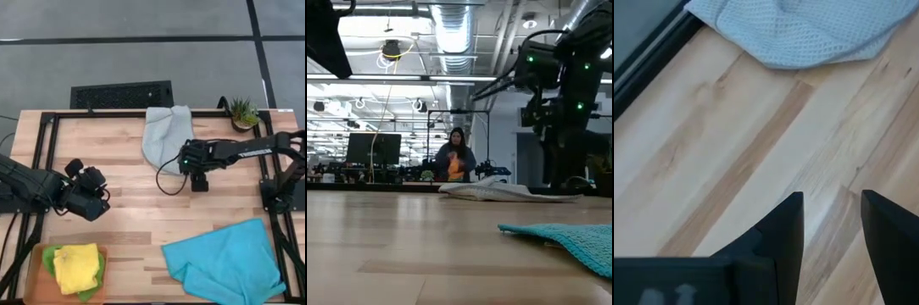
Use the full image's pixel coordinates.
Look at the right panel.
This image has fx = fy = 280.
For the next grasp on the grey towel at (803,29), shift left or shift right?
left
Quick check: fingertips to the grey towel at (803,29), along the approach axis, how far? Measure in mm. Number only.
302
